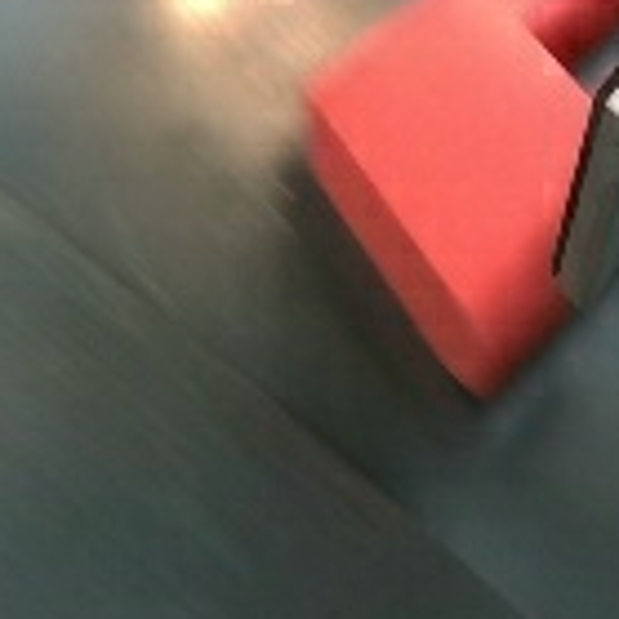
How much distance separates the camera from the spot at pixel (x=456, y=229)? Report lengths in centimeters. About 13.8 cm from the camera.
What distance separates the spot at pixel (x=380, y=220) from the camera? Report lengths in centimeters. 14.9 cm.
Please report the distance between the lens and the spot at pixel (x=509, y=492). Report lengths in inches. It's roughly 5.6 in from the lens.
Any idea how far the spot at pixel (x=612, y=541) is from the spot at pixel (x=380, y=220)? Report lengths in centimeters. That's roughly 6.8 cm.
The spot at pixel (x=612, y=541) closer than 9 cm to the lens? no
